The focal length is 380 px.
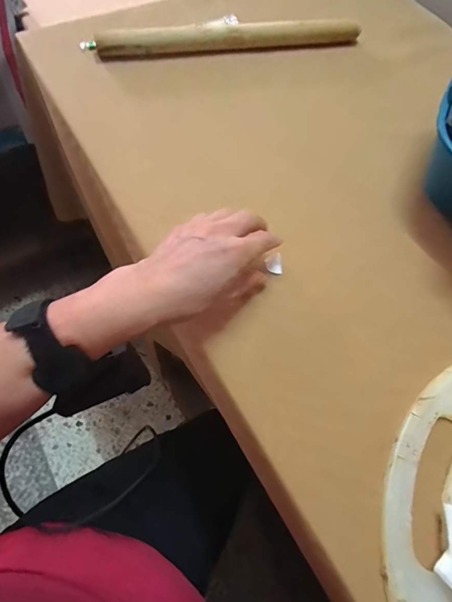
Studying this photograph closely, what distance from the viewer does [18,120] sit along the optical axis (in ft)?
2.422

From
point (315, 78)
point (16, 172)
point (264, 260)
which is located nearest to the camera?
point (264, 260)

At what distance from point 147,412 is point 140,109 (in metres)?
0.768

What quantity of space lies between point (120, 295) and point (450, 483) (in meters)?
0.280

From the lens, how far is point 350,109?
0.480 meters

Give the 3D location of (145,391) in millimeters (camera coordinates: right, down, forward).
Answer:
(-220, 247, 1020)

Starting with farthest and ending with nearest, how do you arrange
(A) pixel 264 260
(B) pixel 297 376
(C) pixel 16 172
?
(C) pixel 16 172 > (A) pixel 264 260 > (B) pixel 297 376

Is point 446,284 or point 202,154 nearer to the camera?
point 446,284

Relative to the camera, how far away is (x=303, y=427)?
0.990 feet

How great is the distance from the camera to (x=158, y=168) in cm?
41.8

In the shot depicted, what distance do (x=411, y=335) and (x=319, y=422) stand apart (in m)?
0.122

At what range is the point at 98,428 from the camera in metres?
0.974

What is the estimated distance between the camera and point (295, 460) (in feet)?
0.952

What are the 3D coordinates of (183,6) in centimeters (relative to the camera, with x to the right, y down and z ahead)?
(-6.1, -42.4, 54.4)

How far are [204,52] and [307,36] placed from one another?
0.146 meters

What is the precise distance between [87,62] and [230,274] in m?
0.389

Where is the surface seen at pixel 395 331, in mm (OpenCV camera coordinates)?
(157, 29, 347)

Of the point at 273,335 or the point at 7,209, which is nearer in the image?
the point at 273,335

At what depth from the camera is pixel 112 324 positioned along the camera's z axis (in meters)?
0.256

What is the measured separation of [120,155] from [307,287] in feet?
0.814

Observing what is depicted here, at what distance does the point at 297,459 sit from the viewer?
291 millimetres

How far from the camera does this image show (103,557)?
344mm

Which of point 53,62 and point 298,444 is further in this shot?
point 53,62
